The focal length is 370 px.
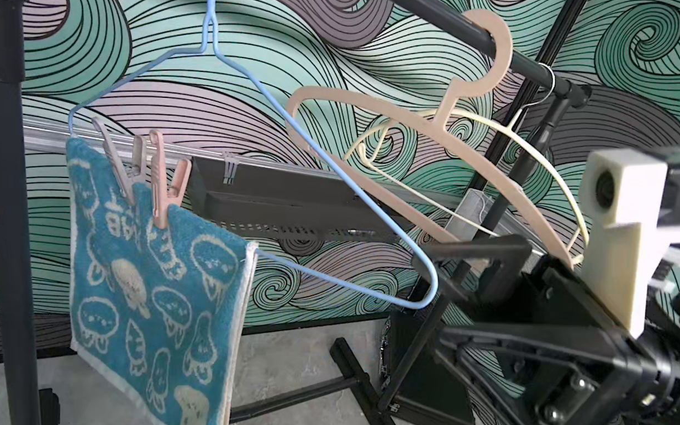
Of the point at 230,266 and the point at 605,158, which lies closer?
the point at 605,158

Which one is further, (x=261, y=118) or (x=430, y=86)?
(x=430, y=86)

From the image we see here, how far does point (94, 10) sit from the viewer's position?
20.53 inches

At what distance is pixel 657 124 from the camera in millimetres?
682

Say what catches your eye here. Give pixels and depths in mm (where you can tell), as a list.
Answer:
- beige hanger [503, 66]
- rack post [0, 220]: 277 mm

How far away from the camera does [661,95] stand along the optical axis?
68.2 centimetres

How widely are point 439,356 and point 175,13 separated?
1.868 feet

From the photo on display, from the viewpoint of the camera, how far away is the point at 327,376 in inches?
32.77

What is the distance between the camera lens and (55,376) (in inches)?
25.59

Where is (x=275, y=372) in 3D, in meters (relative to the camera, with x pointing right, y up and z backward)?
(-0.136, -0.327, -0.796)

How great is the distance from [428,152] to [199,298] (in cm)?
69.6

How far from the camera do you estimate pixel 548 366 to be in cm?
16.7

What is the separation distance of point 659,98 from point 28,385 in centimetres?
101.7

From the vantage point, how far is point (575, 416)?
0.160 meters

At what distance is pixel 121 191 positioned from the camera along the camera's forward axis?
1.161 ft

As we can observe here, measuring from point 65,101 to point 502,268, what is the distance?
23.78 inches

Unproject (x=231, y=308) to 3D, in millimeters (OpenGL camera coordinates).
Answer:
(-85, -73, -298)

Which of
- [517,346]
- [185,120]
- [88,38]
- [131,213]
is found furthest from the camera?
[185,120]
